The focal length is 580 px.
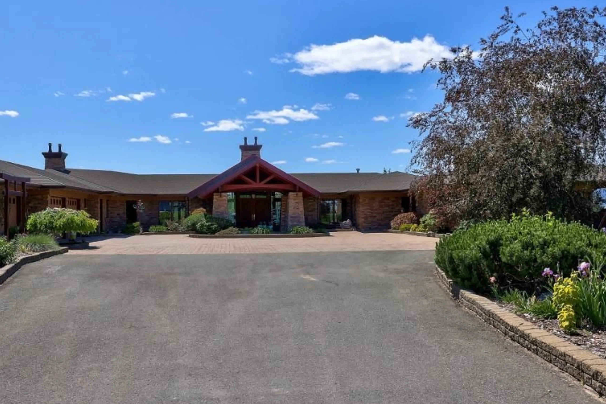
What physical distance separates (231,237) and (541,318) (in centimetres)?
2025

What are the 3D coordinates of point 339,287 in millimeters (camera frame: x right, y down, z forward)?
(665, 1594, 10954)

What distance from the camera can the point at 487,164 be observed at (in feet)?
44.7

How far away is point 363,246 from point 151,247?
24.4 feet

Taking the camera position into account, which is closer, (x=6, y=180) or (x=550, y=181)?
(x=550, y=181)

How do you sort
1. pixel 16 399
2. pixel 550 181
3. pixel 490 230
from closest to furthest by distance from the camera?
1. pixel 16 399
2. pixel 490 230
3. pixel 550 181

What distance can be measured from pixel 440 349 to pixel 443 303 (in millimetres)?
2902

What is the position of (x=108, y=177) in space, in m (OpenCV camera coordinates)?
(-12.86, -1.58, 37.53)

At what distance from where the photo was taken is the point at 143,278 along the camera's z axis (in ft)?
38.7

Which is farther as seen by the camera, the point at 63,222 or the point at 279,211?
the point at 279,211

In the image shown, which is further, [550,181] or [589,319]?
[550,181]

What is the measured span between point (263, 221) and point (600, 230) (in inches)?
944

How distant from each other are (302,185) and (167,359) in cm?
2449

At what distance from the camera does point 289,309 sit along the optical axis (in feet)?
29.5

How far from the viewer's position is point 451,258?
1018 cm

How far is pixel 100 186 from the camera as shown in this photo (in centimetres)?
3198

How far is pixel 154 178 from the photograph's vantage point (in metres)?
40.0

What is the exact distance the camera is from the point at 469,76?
15.6 metres

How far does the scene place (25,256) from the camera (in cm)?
1418

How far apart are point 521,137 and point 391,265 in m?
4.13

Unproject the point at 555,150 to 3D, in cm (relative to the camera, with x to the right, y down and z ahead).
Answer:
(560, -116, 1344)

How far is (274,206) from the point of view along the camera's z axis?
33.9 metres

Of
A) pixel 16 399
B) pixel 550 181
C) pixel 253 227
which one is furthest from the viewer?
pixel 253 227
